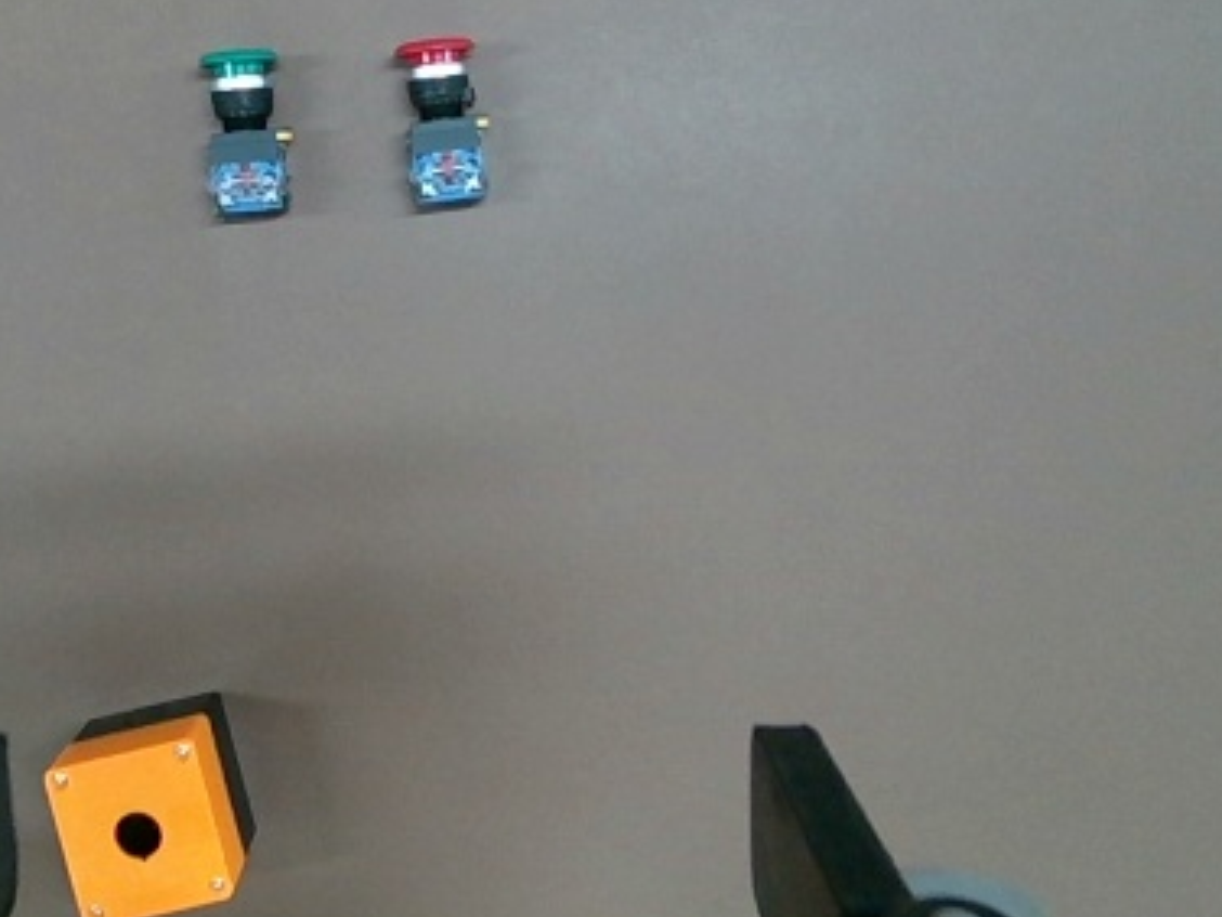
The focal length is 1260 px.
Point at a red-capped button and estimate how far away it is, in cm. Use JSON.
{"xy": [443, 128], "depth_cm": 59.5}
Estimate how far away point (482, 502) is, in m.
0.63
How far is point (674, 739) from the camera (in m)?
0.64
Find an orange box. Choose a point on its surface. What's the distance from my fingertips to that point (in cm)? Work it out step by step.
Where the fingertips would meet: at (383, 752), depth ≈ 16.4 cm
Orange box: at (147, 808), depth ≈ 57.9 cm
Ahead = object depth - fingertip depth = 57.9 - 16.4 = 41.5 cm
Right of the fingertips ≈ -13.6 cm
Down from the fingertips ≈ 17.8 cm
Straight-line distance = √(ahead² + right² + down²) = √(41.5² + (-13.6)² + 17.8²) = 47.2 cm
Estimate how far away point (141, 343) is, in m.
0.63
